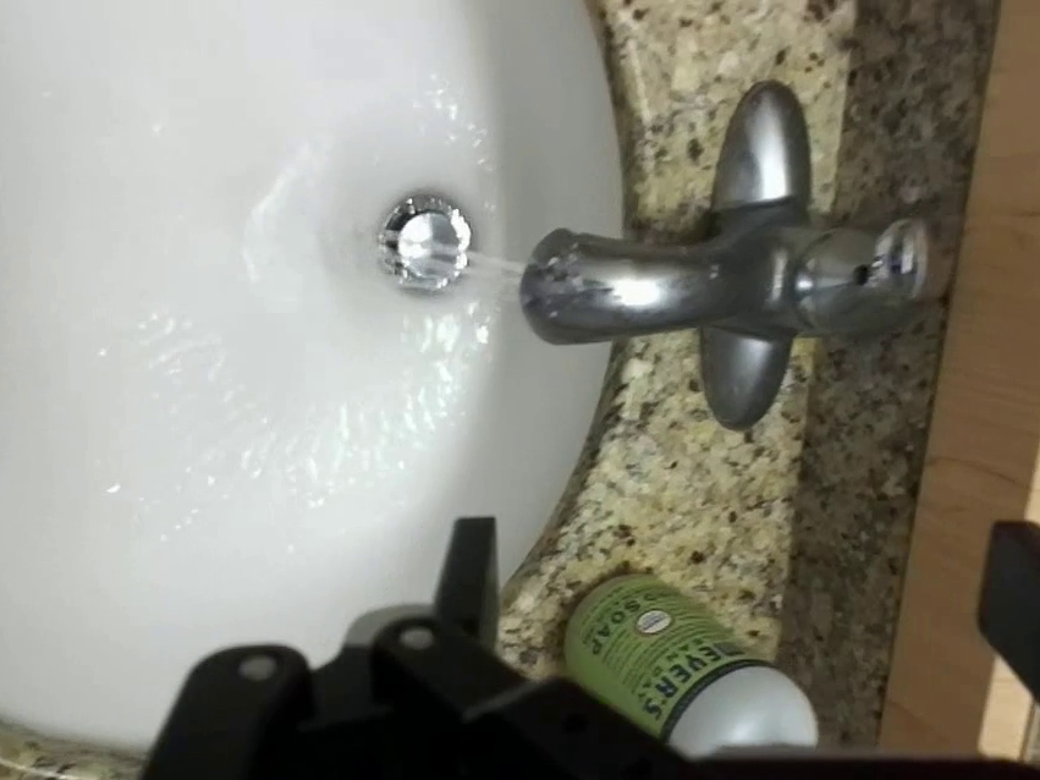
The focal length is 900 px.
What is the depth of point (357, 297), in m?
0.502
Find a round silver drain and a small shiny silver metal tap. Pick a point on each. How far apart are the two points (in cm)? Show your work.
Round silver drain: at (424, 236), depth: about 51.3 cm
Small shiny silver metal tap: at (782, 279), depth: about 36.6 cm
Gap across the image: about 17.9 cm
Depth gap = 51.3 - 36.6 = 14.7 cm
Total distance = sqrt(gap across the image^2 + depth gap^2) = sqrt(17.9^2 + 14.7^2) = 23.2 cm
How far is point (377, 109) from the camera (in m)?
0.474
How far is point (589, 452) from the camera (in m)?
0.436
